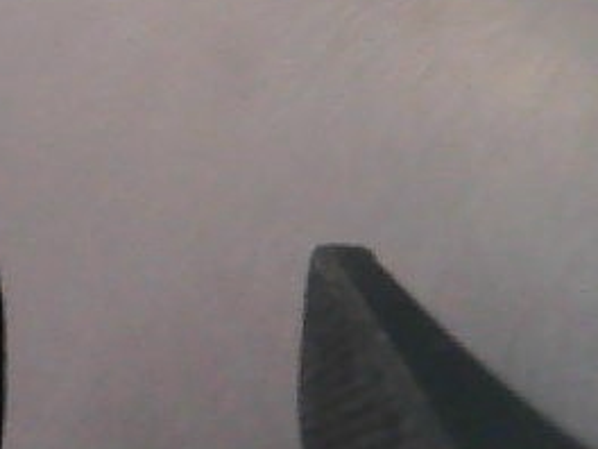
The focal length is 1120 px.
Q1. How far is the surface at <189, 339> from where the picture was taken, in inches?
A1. 8.4 in

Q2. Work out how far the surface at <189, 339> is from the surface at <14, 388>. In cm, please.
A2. 3.6 cm

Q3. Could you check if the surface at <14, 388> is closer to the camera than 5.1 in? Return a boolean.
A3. false

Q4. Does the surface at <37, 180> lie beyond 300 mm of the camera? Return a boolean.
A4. false

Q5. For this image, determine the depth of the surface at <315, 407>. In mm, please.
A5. 120 mm

